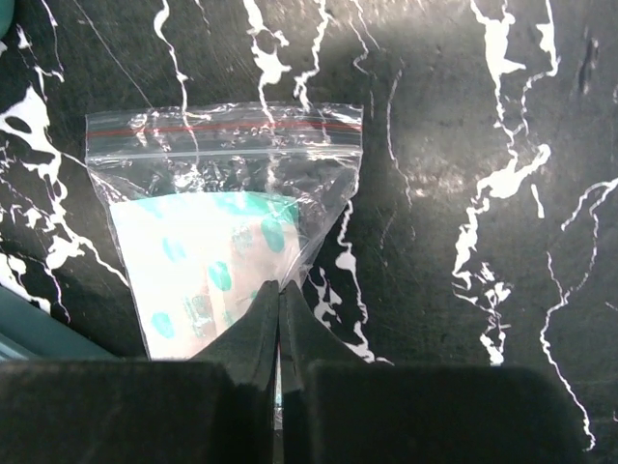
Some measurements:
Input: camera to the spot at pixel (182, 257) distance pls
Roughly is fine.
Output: 0.15 meters
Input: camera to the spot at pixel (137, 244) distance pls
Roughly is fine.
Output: 0.14 meters
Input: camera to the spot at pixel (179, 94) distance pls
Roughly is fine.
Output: 0.13 meters
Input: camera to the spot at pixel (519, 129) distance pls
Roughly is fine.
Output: 0.13 meters
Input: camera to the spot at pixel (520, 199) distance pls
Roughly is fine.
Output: 0.14 meters
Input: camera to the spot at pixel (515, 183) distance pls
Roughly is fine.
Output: 0.13 meters
